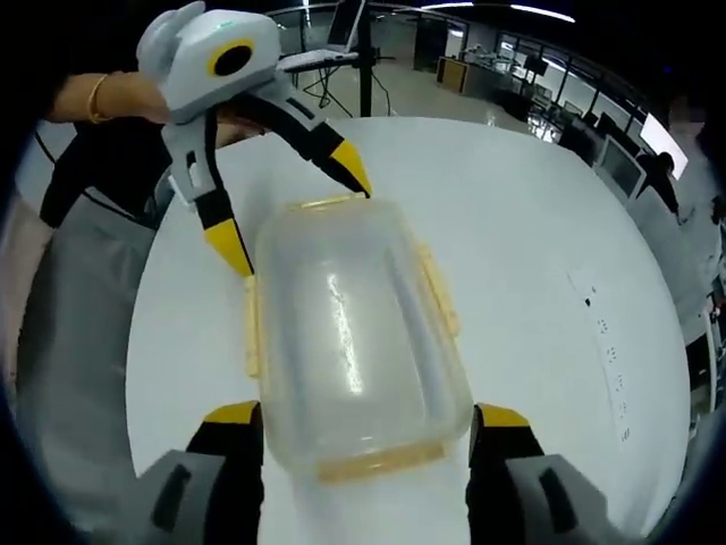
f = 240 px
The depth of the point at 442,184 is 11.9 in.
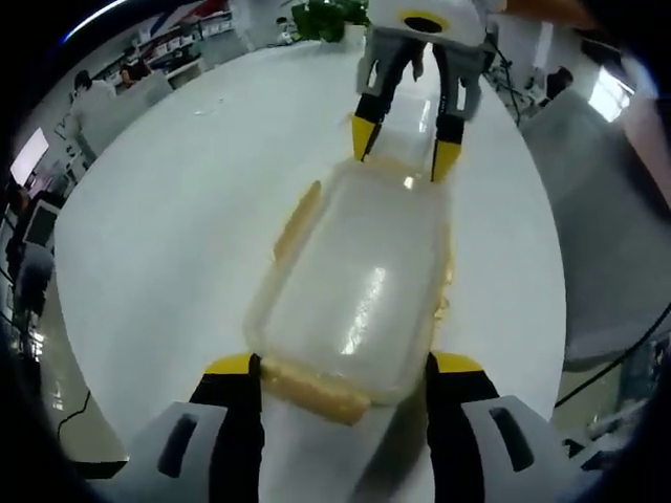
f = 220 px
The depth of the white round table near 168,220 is 7.0 in.
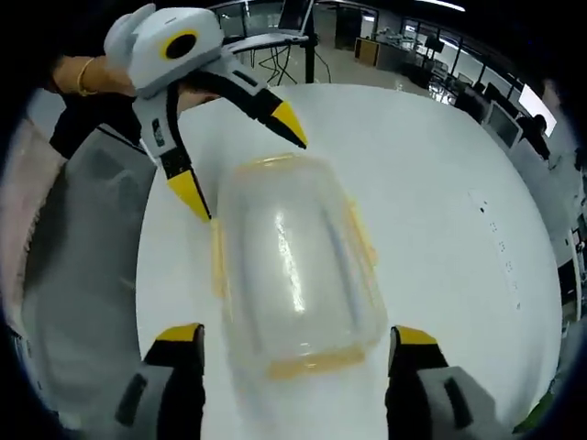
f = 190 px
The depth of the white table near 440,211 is 9.2 in.
